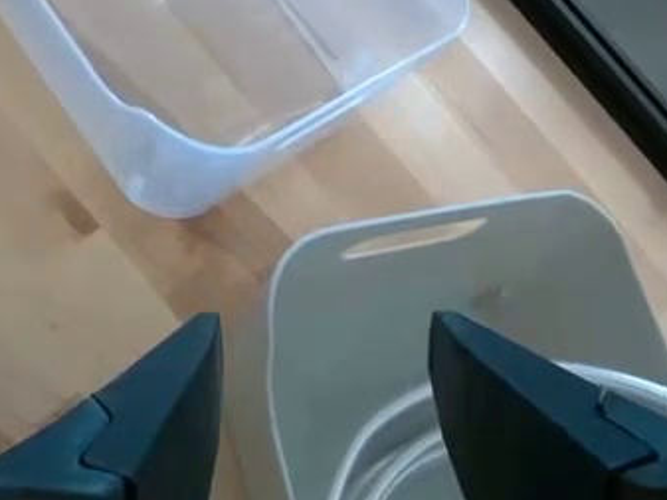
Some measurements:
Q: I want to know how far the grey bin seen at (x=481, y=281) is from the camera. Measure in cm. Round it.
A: roughly 27cm
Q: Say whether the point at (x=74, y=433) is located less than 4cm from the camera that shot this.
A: no
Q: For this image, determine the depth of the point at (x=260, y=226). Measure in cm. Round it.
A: roughly 27cm
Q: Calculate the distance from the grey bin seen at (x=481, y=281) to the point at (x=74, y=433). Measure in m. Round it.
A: roughly 0.22m
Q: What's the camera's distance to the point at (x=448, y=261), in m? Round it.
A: roughly 0.25m
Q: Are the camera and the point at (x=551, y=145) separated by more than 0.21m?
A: yes
